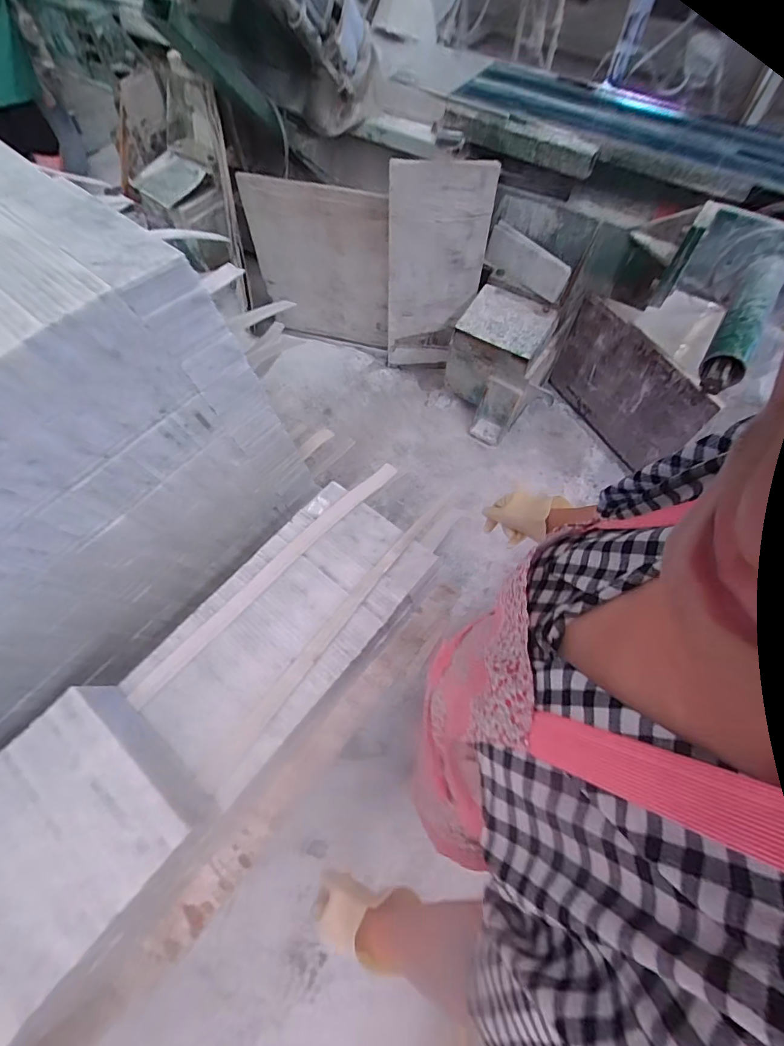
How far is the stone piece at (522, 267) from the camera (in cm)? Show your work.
Edges: (488, 240), (564, 292)
Real span ≈ 30.2 cm
Span in the image = √((564 - 488)² + (292 - 240)²) = 92 px
Focal length ≈ 440 px
Distance from the camera = focal length · real span / span in the image = 440 · 30.2 / 92 = 144.4 cm
